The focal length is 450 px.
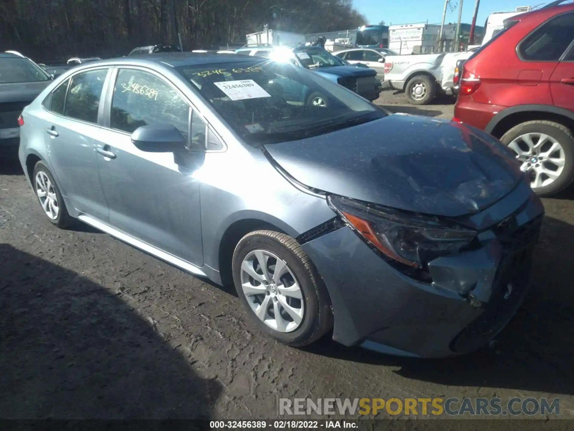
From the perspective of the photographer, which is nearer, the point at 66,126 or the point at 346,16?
the point at 66,126

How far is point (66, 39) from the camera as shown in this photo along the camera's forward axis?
1254 inches

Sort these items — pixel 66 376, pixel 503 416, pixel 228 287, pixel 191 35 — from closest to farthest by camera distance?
1. pixel 503 416
2. pixel 66 376
3. pixel 228 287
4. pixel 191 35

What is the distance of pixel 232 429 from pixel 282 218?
1087mm

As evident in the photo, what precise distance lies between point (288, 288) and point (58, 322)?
5.64 feet

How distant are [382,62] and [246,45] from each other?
1002 cm

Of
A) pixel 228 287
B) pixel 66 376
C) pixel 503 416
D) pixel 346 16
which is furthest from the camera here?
pixel 346 16

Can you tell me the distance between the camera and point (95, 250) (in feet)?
13.8

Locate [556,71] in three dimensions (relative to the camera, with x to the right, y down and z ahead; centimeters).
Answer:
(258, -138, 433)

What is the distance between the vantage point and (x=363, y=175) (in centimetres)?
238

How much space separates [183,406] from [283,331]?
2.25 feet

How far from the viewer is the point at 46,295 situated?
3471 millimetres

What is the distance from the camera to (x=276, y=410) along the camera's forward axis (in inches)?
91.9

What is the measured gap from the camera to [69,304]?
333 centimetres

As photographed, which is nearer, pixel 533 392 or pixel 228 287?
pixel 533 392

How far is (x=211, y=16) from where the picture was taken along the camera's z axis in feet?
145

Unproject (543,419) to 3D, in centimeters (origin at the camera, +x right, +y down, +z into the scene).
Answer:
(122, 97, 216)

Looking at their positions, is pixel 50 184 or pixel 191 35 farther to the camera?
pixel 191 35

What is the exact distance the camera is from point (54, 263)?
157 inches

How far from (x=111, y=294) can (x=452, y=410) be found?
249 cm

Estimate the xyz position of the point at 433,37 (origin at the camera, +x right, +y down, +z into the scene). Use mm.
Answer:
(10580, -12776, 32531)

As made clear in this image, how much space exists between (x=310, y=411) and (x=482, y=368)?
975mm

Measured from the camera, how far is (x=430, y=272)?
2131 mm
